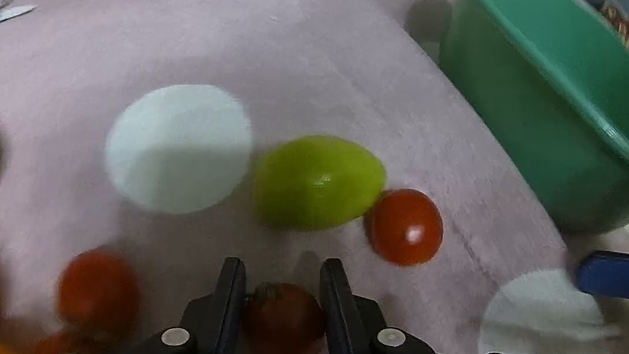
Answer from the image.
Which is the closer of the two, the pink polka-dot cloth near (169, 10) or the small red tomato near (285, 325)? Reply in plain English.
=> Of the pink polka-dot cloth near (169, 10) and the small red tomato near (285, 325), the lower depth value goes to the small red tomato.
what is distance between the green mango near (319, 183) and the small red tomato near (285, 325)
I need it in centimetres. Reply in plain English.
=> Straight-line distance, the green mango near (319, 183) to the small red tomato near (285, 325): 4.8 centimeters.
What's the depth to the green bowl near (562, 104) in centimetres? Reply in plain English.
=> The picture puts the green bowl near (562, 104) at a depth of 10.8 centimeters.
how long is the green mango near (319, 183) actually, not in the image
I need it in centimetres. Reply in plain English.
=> The real-world length of the green mango near (319, 183) comes to approximately 5.0 centimeters.
